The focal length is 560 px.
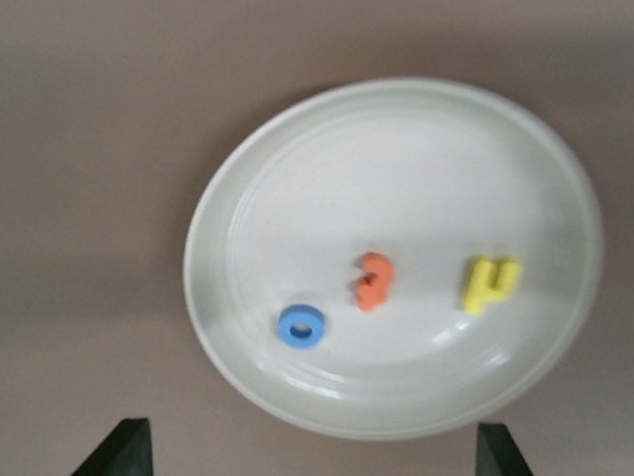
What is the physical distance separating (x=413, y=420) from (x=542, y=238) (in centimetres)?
12.7

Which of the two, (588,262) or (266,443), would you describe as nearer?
(588,262)

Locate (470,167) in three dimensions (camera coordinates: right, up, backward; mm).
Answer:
(73, 33, -259)

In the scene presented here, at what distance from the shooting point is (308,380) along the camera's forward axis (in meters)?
0.31

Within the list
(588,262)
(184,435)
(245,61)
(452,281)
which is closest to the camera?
(245,61)

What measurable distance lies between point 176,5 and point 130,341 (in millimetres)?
177

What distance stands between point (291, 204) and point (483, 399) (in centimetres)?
15.5

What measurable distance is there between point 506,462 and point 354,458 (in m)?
0.25

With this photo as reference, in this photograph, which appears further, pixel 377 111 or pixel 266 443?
pixel 266 443

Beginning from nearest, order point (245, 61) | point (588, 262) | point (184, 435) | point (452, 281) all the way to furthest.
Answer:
point (245, 61) < point (588, 262) < point (452, 281) < point (184, 435)

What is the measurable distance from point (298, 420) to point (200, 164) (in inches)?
5.81

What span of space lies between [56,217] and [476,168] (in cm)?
20.3

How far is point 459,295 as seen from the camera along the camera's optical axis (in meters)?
0.29

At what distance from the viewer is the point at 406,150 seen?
0.838ft

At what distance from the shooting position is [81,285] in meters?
0.29

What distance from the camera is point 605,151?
10.28 inches

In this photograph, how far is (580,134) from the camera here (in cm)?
25.7

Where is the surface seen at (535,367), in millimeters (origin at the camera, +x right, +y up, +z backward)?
(118, -70, -294)

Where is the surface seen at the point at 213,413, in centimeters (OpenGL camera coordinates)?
(-6.1, -10.4, -33.5)

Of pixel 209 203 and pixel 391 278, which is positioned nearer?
pixel 209 203

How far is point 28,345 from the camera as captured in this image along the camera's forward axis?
1.020 feet

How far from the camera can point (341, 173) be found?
0.857 feet

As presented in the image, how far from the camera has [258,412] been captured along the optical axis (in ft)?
1.10
